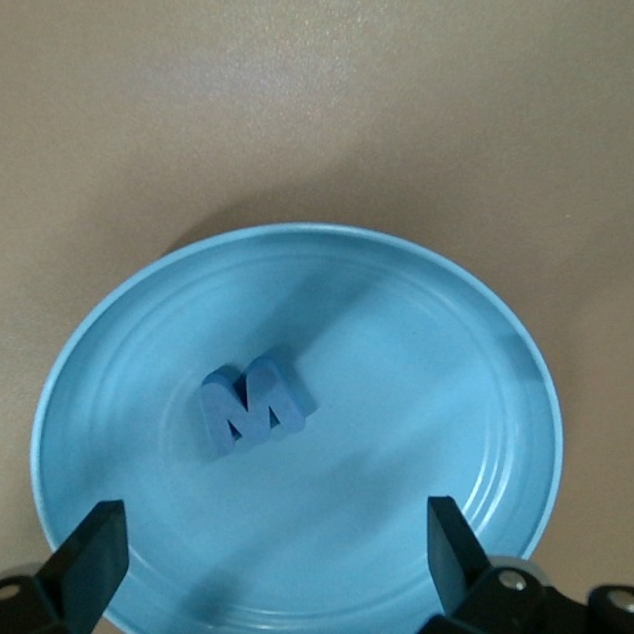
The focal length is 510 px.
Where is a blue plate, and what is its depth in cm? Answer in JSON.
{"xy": [289, 534], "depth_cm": 22.2}
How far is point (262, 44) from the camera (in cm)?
16.8
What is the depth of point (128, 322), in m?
0.182
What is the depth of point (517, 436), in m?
0.204
